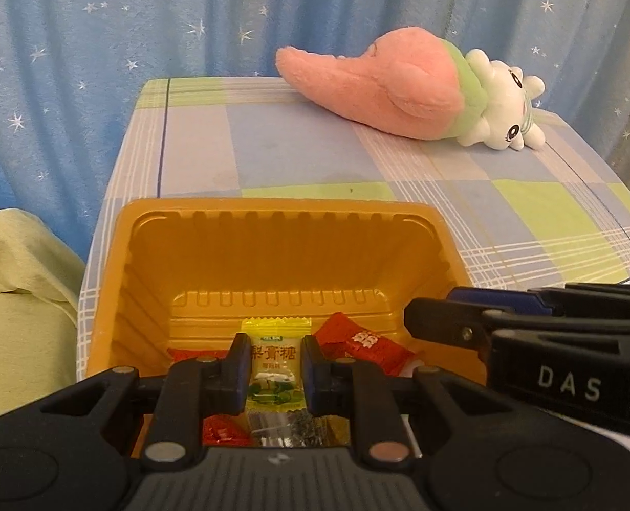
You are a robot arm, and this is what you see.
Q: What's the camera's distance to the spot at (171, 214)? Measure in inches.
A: About 8.6in.
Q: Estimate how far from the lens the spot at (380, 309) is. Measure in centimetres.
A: About 27.7cm.
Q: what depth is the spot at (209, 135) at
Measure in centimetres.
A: About 39.2cm.
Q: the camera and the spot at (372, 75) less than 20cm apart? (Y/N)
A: N.
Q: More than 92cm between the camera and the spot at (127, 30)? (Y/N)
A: N.
